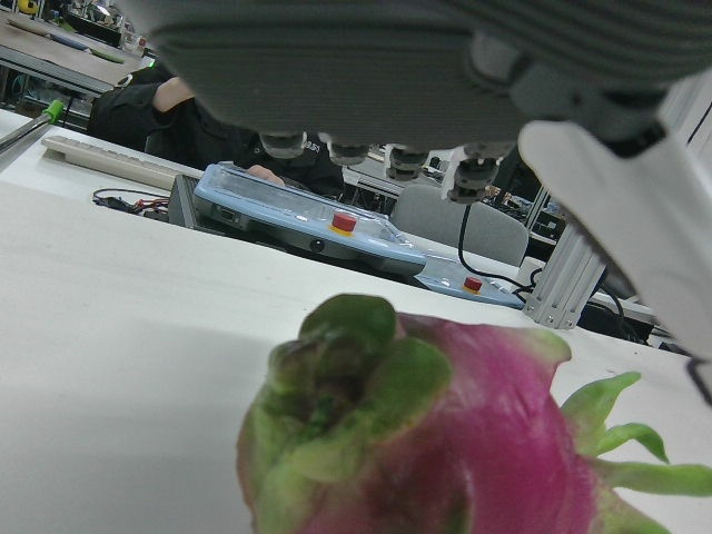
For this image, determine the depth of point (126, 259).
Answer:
0.378 m
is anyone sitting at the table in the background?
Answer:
Yes, someone in dark clothing is there.
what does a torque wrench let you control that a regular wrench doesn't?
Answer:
How tightly a fastener is turned
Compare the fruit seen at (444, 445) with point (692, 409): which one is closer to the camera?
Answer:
the fruit seen at (444, 445)
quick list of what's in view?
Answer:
Dragon fruit, robot hand, white table, teach pendants, keyboard, chair, person
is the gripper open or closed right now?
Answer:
It looks open, with the fingers not closed around anything.
